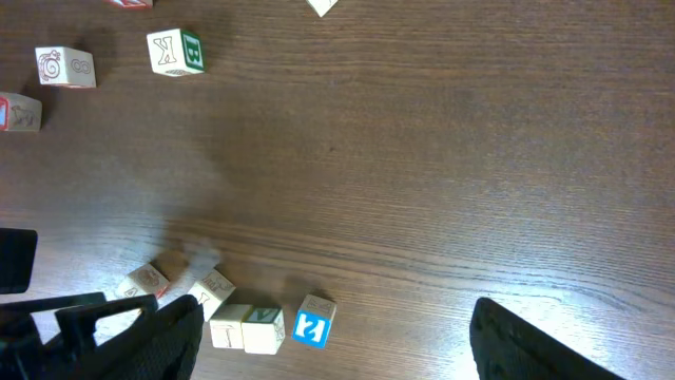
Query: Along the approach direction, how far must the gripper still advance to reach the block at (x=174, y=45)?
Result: 0.22 meters from the fingertips.
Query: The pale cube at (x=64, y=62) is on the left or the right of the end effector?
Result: Left, as far as I can tell.
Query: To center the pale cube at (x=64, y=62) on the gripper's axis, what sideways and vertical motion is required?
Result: It's 0.24 meters left and 0.05 meters up in the gripper's frame.
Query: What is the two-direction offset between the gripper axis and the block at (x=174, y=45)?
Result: To line the gripper up with the block at (x=174, y=45) in its own frame, it should move 0.13 meters left and 0.06 meters up.
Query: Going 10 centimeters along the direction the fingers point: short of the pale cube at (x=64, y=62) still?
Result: Yep
